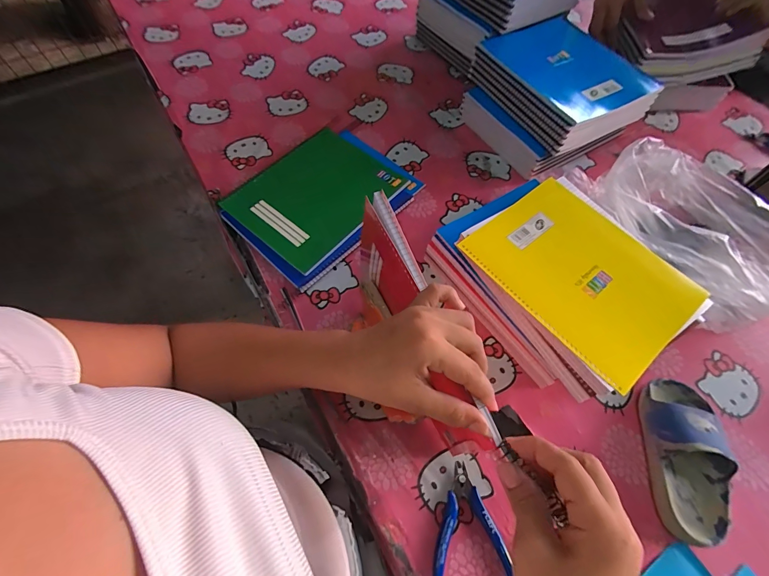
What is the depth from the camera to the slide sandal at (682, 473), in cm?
41.9
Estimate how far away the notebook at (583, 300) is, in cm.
46.5
